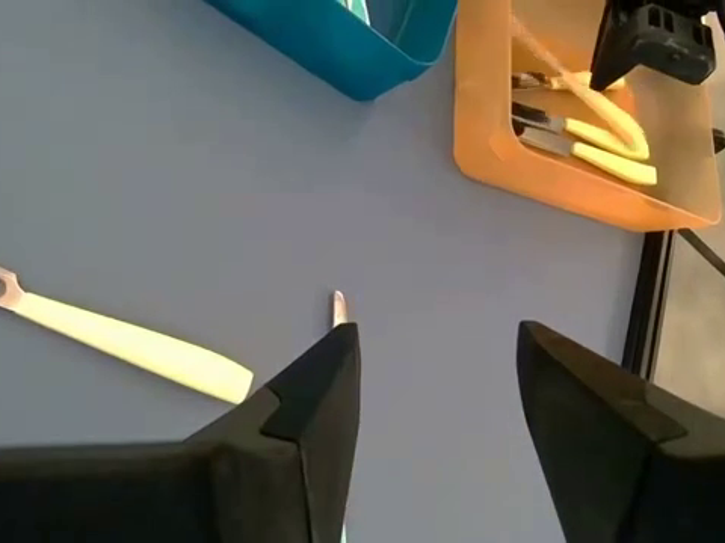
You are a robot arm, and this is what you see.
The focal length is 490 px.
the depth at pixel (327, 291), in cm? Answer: Around 30 cm
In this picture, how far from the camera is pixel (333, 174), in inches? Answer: Around 12 in
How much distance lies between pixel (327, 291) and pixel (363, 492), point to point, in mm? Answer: Around 119 mm
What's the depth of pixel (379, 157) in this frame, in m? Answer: Around 0.33 m
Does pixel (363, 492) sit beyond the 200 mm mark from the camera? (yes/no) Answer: Yes
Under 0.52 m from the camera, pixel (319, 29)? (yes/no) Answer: Yes
